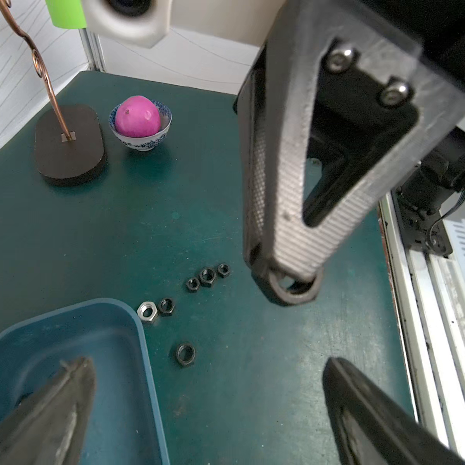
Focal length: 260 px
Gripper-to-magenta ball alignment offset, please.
12.3 cm left, then 4.4 cm up
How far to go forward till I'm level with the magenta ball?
41.7 cm
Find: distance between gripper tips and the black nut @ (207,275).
27.6 cm
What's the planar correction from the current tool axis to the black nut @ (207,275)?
0.3 cm left, then 13.9 cm down
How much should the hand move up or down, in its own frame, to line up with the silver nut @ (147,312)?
16.1 cm down
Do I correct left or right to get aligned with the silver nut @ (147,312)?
left
